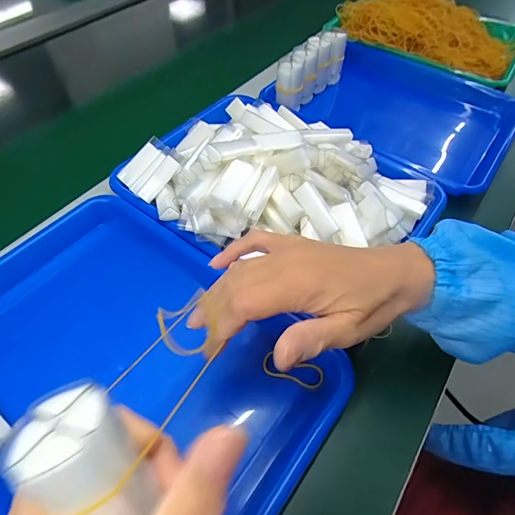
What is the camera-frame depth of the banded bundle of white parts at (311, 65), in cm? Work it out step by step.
Opposite edges: (275, 90), (347, 38)
Real size across the view ~ 13.2 cm
Size in pixels = sqrt((347 - 275)**2 + (90 - 38)**2) = 89 px
Focal length ~ 370 px
Depth = focal length * real size / size in pixels = 370 * 13.2 / 89 = 54.9 cm
